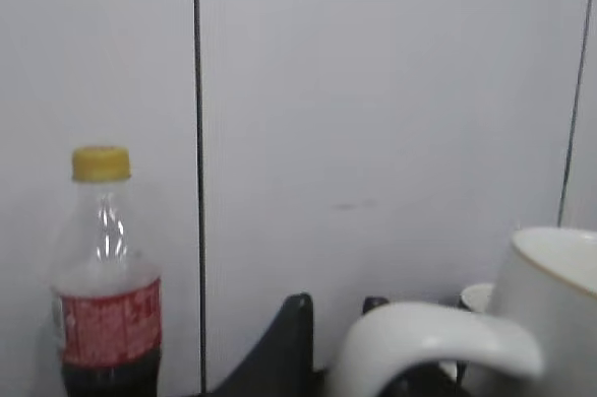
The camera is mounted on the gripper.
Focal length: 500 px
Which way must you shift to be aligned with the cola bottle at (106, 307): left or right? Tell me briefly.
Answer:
That's left.
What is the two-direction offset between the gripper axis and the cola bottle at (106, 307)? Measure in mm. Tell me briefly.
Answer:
Shift 146 mm left and 109 mm down.
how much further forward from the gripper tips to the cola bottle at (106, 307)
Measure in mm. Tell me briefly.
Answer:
181 mm more.
